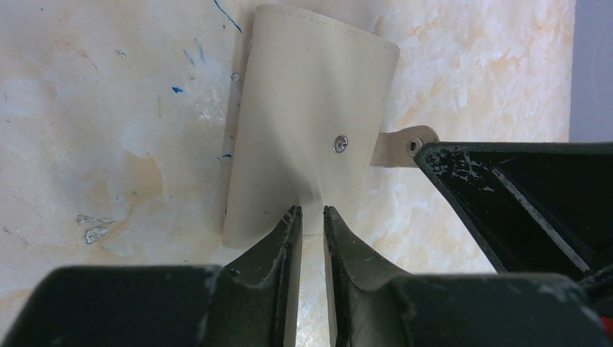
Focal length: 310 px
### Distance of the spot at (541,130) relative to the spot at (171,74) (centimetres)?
35.4 centimetres

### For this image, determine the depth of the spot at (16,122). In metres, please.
0.100 metres

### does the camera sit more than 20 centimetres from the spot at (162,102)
no

